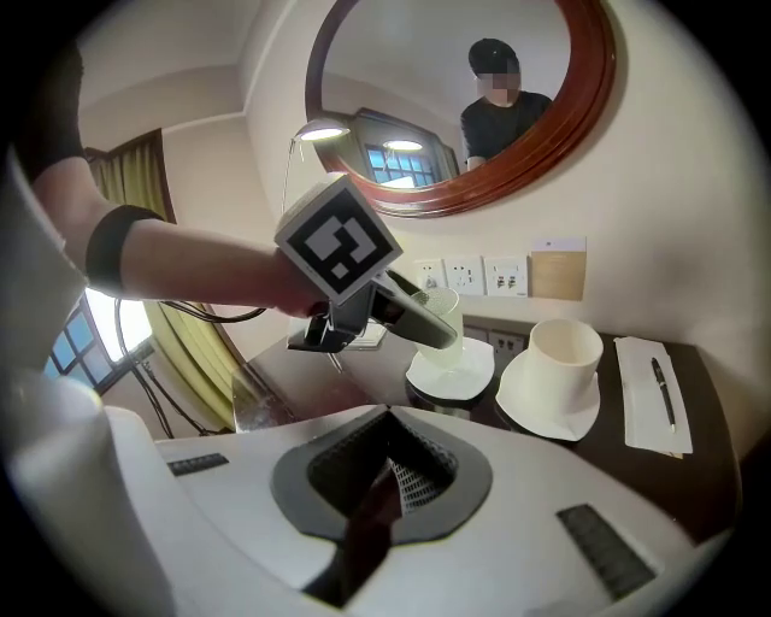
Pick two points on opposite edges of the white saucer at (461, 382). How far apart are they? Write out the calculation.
Physical size ≈ 14.2 cm
Edge pixels: (408, 368), (493, 368)
Size in pixels = 493 − 408 = 85 px
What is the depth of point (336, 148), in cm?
43.5
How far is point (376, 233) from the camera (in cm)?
11.3
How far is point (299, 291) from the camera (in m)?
0.145
